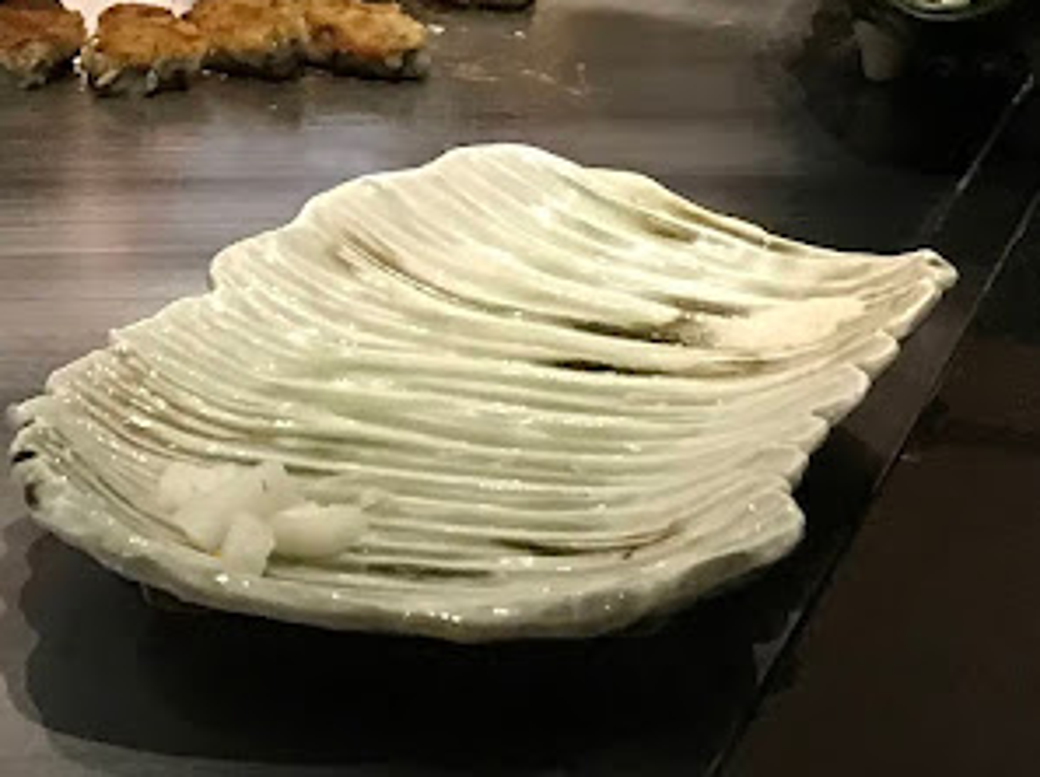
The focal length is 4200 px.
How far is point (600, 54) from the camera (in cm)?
156.7
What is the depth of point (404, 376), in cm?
123.2
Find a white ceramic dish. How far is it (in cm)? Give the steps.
Position in the image: (474, 400)
Edge pixels: (19, 463), (950, 281)
Span in the image = sqrt((950 - 19)**2 + (463 - 281)**2) = 949 px
True span ~ 27.6 cm
Distance = focal length * true span / span in the image = 4200 * 27.6 / 949 = 122.1 cm
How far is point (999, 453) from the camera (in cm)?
126.5
